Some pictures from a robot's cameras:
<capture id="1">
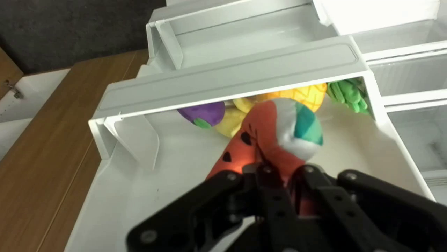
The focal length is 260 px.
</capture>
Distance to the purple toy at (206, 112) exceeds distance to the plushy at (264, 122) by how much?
241 millimeters
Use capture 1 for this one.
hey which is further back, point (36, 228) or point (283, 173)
point (36, 228)
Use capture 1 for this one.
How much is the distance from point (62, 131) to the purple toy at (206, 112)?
874 millimeters
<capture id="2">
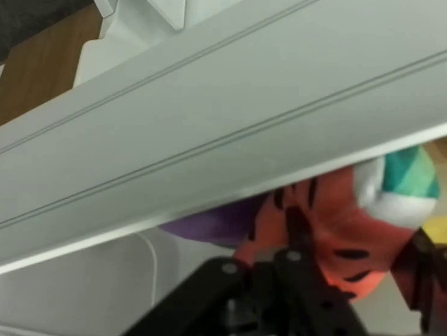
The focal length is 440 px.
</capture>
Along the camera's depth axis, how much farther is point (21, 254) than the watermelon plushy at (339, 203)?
58 millimeters
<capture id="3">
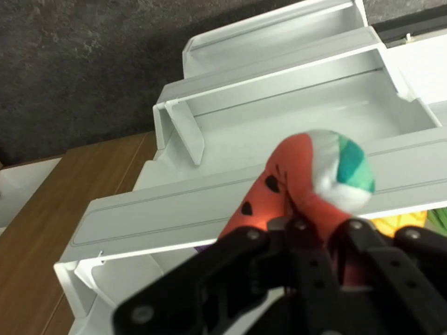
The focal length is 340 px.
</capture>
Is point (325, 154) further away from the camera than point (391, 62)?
no
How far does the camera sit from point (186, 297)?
91 millimeters
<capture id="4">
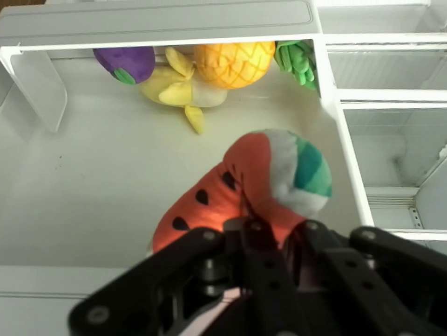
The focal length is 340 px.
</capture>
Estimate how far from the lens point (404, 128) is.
1185 millimeters
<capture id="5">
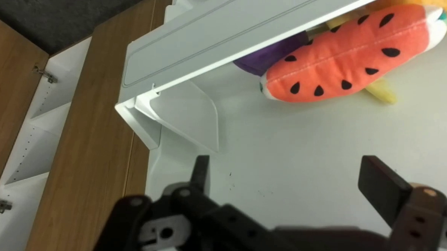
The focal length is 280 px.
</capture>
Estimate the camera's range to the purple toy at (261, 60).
258 millimeters
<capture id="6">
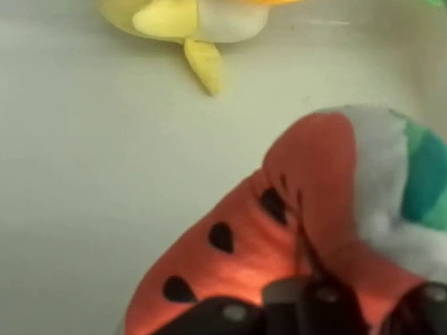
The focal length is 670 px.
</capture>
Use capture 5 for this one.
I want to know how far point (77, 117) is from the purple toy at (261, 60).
976 millimeters
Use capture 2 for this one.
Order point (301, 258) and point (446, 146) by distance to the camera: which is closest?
point (301, 258)
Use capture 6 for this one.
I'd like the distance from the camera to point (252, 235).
162 millimeters
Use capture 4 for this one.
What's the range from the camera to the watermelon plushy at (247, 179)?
150 millimeters
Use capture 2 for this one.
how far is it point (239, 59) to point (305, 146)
56 millimeters
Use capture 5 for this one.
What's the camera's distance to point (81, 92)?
1133 millimeters
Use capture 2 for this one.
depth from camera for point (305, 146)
137 millimeters
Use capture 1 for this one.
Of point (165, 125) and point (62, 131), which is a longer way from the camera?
point (62, 131)
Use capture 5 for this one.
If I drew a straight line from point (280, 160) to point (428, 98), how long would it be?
170 millimeters
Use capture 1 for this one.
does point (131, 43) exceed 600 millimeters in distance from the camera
yes
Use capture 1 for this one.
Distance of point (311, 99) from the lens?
344 millimeters
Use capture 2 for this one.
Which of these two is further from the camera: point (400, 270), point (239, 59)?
point (239, 59)
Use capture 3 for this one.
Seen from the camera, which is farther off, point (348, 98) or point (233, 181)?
point (348, 98)
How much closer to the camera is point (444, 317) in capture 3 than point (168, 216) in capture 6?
364 millimeters
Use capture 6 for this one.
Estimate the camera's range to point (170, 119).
485 millimeters
